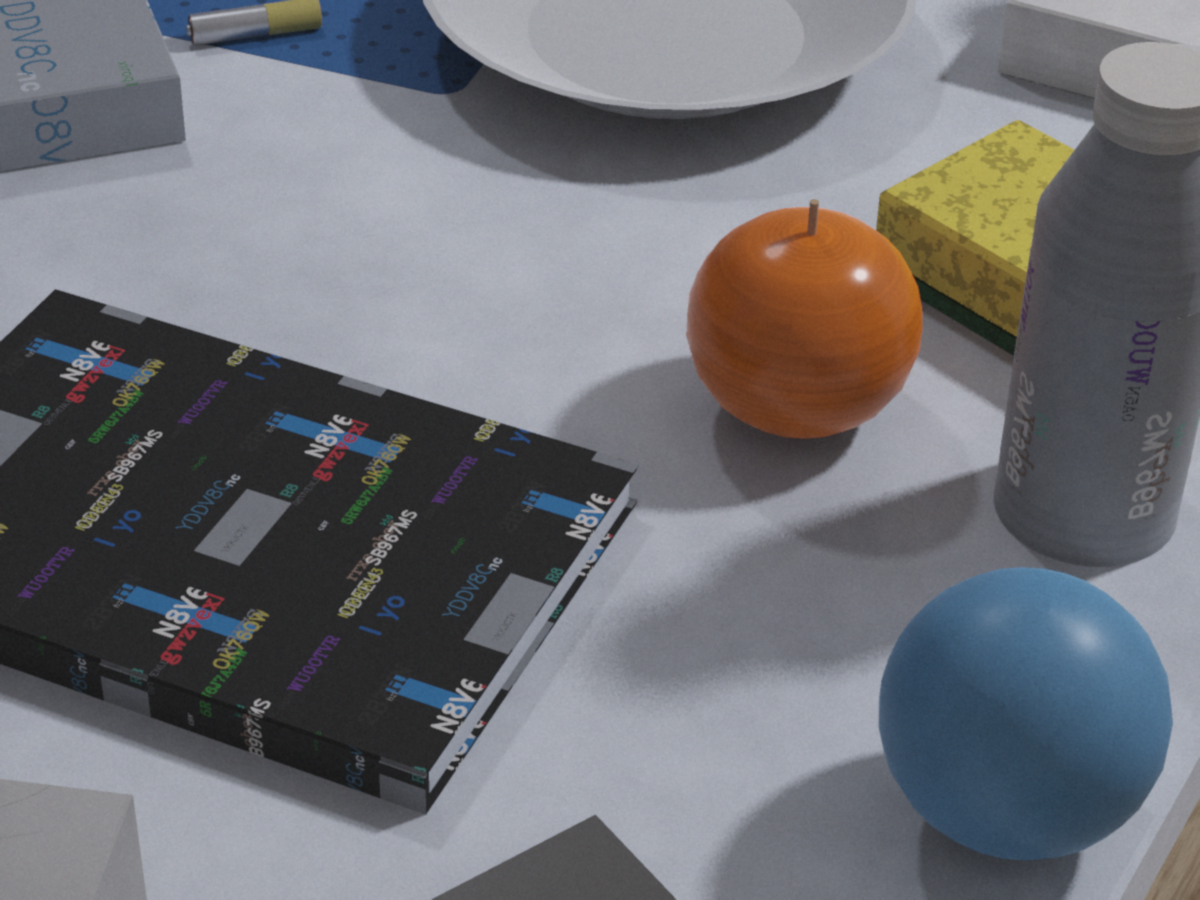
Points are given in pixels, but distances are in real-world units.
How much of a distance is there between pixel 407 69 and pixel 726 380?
225mm

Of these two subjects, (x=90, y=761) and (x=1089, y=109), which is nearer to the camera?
(x=90, y=761)

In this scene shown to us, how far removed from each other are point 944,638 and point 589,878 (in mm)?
98

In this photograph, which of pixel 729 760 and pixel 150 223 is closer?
pixel 729 760

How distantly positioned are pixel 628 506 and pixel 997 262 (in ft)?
0.44

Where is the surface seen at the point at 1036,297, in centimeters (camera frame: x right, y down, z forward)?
(10.9, -3.8, 66.2)

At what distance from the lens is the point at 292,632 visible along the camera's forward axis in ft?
2.14

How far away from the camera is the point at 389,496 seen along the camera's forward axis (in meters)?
0.69

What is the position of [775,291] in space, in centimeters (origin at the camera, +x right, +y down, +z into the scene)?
(4.6, -4.2, 69.7)

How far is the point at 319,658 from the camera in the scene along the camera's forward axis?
0.64 metres

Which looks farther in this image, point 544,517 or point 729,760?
point 544,517

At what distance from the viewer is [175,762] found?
2.084 ft

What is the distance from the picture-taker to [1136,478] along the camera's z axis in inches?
26.68

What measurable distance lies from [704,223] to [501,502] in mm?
161

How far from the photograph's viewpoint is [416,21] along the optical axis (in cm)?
90.5

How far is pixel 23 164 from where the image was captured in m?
0.83

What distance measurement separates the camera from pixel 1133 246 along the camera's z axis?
2.084ft

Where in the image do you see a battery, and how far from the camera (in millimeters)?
(254, 21), 888 millimeters
